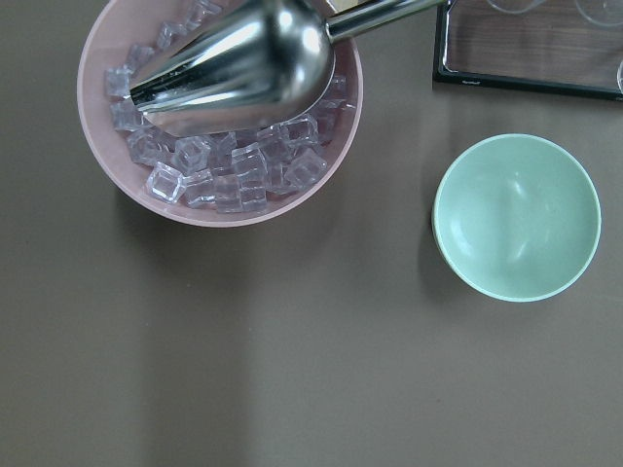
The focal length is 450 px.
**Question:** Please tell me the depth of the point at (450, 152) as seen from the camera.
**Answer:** about 0.415m

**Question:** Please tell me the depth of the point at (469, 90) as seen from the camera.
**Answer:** about 0.420m

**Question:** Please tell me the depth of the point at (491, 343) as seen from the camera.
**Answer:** about 0.405m

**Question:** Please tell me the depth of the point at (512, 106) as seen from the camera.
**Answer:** about 0.421m

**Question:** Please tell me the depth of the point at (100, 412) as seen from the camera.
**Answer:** about 0.386m

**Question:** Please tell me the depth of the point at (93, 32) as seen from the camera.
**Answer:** about 0.313m

